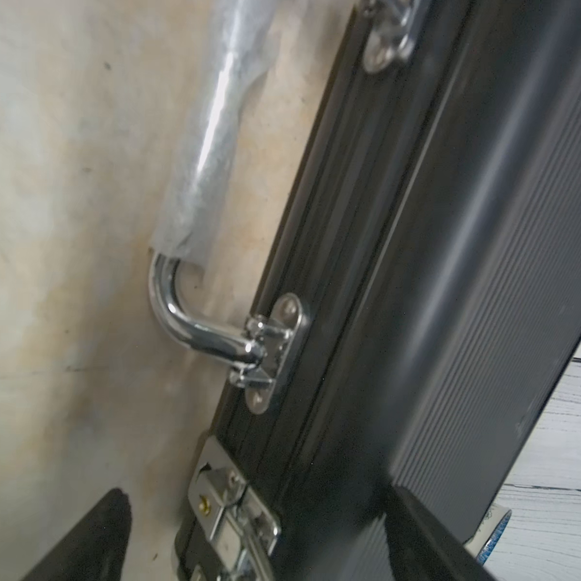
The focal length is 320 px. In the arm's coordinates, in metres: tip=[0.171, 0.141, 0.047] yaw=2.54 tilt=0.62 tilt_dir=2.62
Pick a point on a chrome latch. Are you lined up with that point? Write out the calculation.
Chrome latch: pixel (231, 513)
Where the gripper would land if lowered straight down: (253, 484)
Error right in the picture ≈ -0.006 m
Error up in the picture ≈ -0.011 m
Picture right, in the arm's axes = (cos(yaw), sin(yaw)) = (cos(2.54), sin(2.54)) = (-0.824, 0.566)
Picture up, in the arm's axes = (-sin(yaw), cos(yaw)) = (-0.566, -0.824)
Move = error right × picture right + error up × picture up = -0.006 × (-0.824, 0.566) + (-0.011) × (-0.566, -0.824) = (0.011, 0.006) m
Goal = tip + move = (0.171, 0.141) + (0.011, 0.006) = (0.182, 0.147) m
Length of the move = √(0.011² + 0.006²) = 0.013 m
Lined up (within 0.02 m)? 0.013 < 0.02, so yes
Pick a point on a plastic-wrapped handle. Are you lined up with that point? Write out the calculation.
Plastic-wrapped handle: pixel (197, 321)
Where the gripper would land if lowered straight down: (253, 484)
Error right in the picture ≈ -0.004 m
Error up in the picture ≈ 0.042 m
Picture right, in the arm's axes = (cos(yaw), sin(yaw)) = (cos(2.54), sin(2.54)) = (-0.824, 0.566)
Picture up, in the arm's axes = (-sin(yaw), cos(yaw)) = (-0.566, -0.824)
Move = error right × picture right + error up × picture up = -0.004 × (-0.824, 0.566) + 0.042 × (-0.566, -0.824) = (-0.020, -0.037) m
Goal = tip + move = (0.171, 0.141) + (-0.020, -0.037) = (0.151, 0.104) m
Length of the move = √((-0.020)² + (-0.037)²) = 0.042 m
Lined up (within 0.02 m)? 0.042 ≥ 0.02, so no
